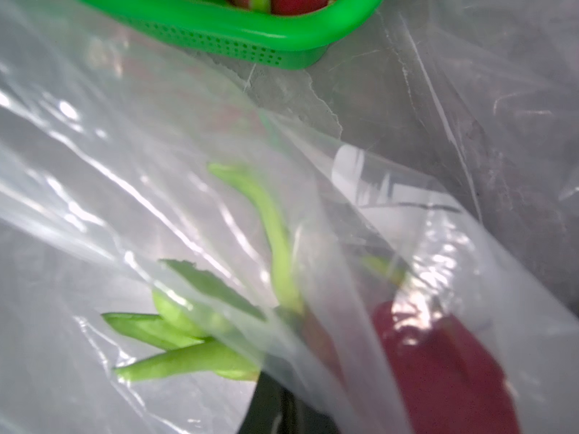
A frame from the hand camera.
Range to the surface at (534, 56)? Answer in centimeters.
22.8cm
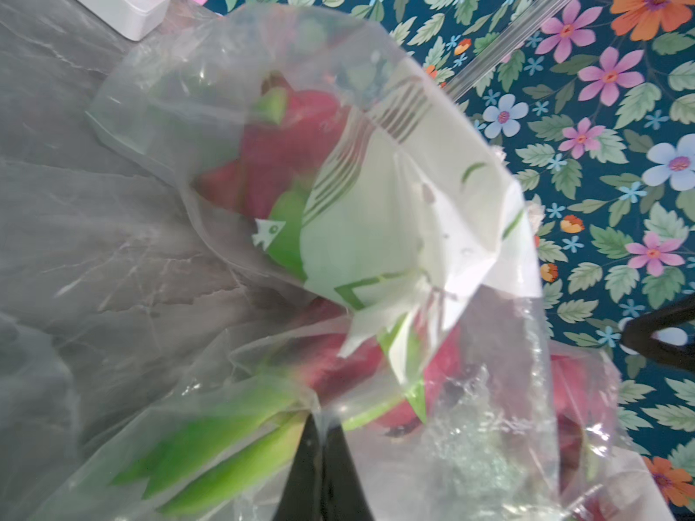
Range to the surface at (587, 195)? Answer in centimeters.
63.9cm
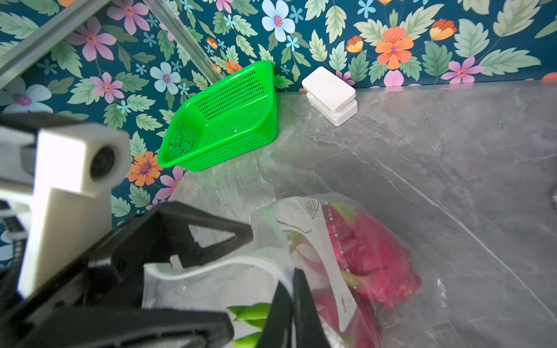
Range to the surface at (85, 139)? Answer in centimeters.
9.1cm
